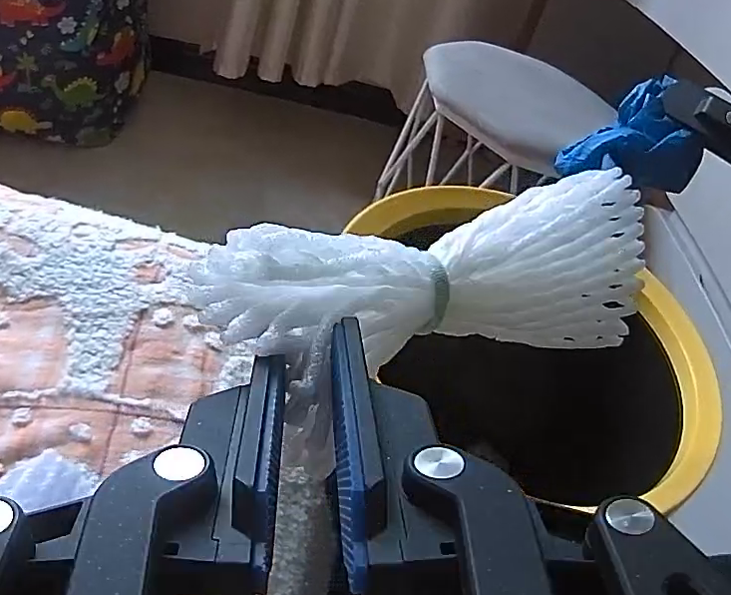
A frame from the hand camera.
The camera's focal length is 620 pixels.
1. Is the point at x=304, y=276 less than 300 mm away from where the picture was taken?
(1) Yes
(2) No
1
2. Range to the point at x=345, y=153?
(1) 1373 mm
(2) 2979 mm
1
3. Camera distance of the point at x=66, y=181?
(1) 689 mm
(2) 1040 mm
2
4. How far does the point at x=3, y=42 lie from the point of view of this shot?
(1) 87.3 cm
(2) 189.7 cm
1
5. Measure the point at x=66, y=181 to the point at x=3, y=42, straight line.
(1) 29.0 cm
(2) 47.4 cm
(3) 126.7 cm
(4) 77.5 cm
1
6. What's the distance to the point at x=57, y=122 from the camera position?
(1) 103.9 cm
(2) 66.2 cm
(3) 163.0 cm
1
